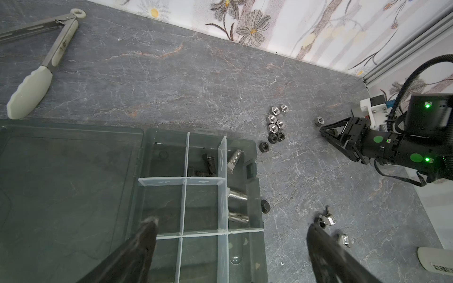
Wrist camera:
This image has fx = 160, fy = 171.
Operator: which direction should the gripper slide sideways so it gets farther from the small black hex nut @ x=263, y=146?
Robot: left
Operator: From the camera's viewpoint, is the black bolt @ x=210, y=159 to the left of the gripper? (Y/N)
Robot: Y.
